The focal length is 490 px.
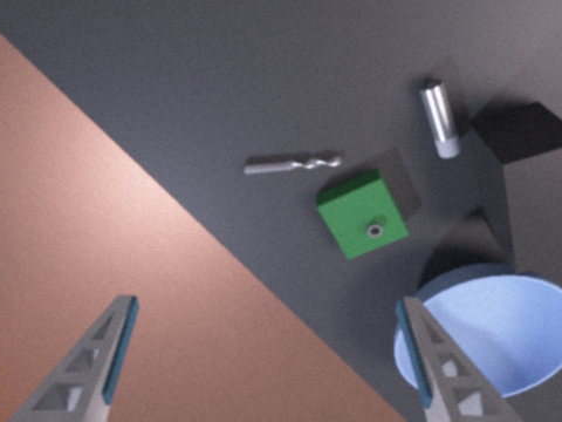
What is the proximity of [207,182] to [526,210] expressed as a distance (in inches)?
10.49

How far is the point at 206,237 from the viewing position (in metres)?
1.49

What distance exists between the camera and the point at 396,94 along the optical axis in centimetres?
40.9

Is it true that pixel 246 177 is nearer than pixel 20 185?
Yes

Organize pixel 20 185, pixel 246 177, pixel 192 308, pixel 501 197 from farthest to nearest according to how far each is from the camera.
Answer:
pixel 192 308 → pixel 20 185 → pixel 246 177 → pixel 501 197

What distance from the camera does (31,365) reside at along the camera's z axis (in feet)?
5.95

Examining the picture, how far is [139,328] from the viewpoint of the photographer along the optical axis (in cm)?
170.6

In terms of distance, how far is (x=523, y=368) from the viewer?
1.751ft

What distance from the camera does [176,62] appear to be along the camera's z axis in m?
0.39

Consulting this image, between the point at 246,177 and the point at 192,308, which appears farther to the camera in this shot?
the point at 192,308

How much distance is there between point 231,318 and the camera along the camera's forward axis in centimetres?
167.8

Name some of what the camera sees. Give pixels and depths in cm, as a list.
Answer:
- bowl (501,324): 54.6 cm
- battery (440,117): 40.2 cm
- box (361,210): 44.8 cm
- nut (374,232): 45.8 cm

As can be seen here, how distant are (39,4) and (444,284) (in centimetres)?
41.4

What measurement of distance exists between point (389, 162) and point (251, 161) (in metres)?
0.12

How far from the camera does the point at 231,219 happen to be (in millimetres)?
477

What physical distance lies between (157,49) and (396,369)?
45.0 cm

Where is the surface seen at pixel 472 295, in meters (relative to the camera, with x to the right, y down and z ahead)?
(0.202, 0.090, 0.526)

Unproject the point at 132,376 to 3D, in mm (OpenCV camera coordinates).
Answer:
(-566, 632, 1847)
